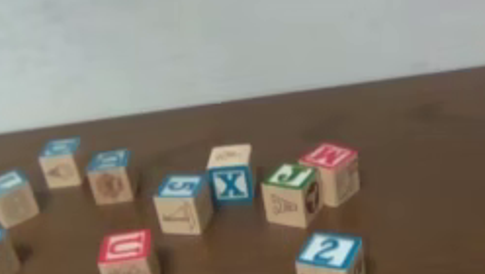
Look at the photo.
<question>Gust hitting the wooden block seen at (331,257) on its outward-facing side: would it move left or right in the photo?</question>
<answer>Left.</answer>
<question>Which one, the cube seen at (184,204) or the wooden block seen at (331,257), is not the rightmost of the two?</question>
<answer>The cube.</answer>
